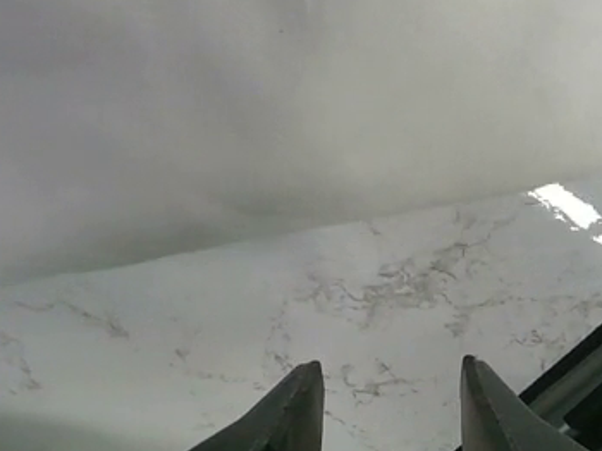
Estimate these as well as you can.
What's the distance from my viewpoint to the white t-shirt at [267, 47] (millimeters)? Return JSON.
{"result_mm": 152}

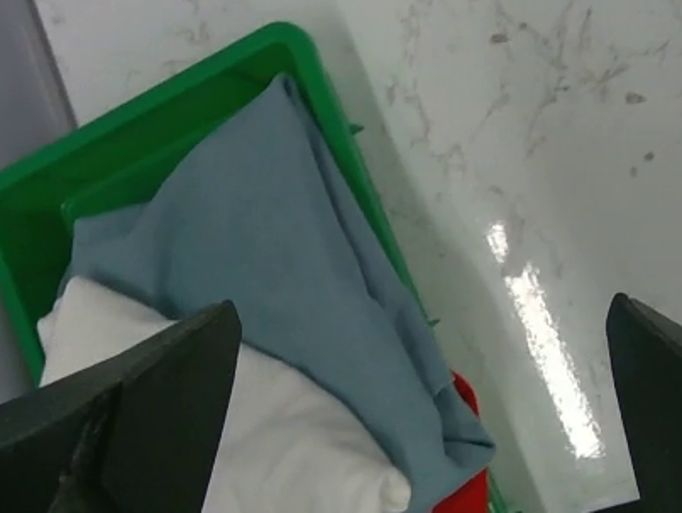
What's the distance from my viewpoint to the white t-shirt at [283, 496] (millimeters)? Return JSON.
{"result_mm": 314}

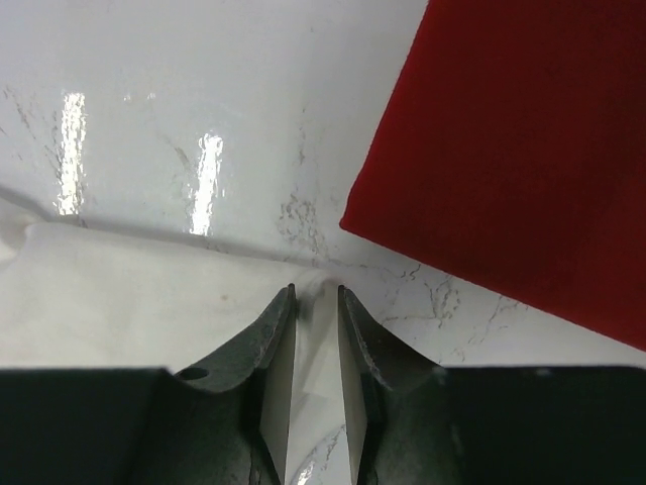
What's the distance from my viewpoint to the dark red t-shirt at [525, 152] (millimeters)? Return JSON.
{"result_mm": 114}

